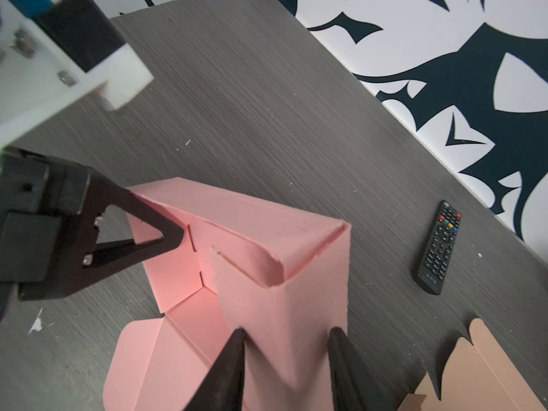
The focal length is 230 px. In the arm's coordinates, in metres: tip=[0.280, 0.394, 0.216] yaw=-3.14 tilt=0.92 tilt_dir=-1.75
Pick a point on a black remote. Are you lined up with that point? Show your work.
Black remote: pixel (430, 274)
Going straight down, the gripper lands at: (285, 339)
Gap right in the picture ≈ 0.270 m
Gap up in the picture ≈ 0.065 m
Picture right, in the arm's axes = (cos(yaw), sin(yaw)) = (cos(-3.14), sin(-3.14)) = (-1.000, -0.002)
Picture up, in the arm's axes = (-sin(yaw), cos(yaw)) = (0.002, -1.000)
Move = gap right × picture right + gap up × picture up = 0.270 × (-1.000, -0.002) + 0.065 × (0.002, -1.000) = (-0.270, -0.066) m
Target = tip + move = (0.280, 0.394) + (-0.270, -0.066) = (0.010, 0.328) m
Distance to move = √((-0.270)² + (-0.066)²) = 0.278 m
Lined up (within 0.02 m)? 0.278 ≥ 0.02, so no
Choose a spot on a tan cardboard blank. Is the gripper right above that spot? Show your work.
Tan cardboard blank: pixel (484, 384)
Going straight down, the gripper lands at: (285, 339)
Gap right in the picture ≈ 0.349 m
Gap up in the picture ≈ -0.073 m
Picture right, in the arm's axes = (cos(yaw), sin(yaw)) = (cos(-3.14), sin(-3.14)) = (-1.000, -0.002)
Picture up, in the arm's axes = (-sin(yaw), cos(yaw)) = (0.002, -1.000)
Move = gap right × picture right + gap up × picture up = 0.349 × (-1.000, -0.002) + (-0.073) × (0.002, -1.000) = (-0.349, 0.072) m
Target = tip + move = (0.280, 0.394) + (-0.349, 0.072) = (-0.069, 0.466) m
Distance to move = √((-0.349)² + 0.072²) = 0.356 m
Lined up (within 0.02 m)? 0.356 ≥ 0.02, so no
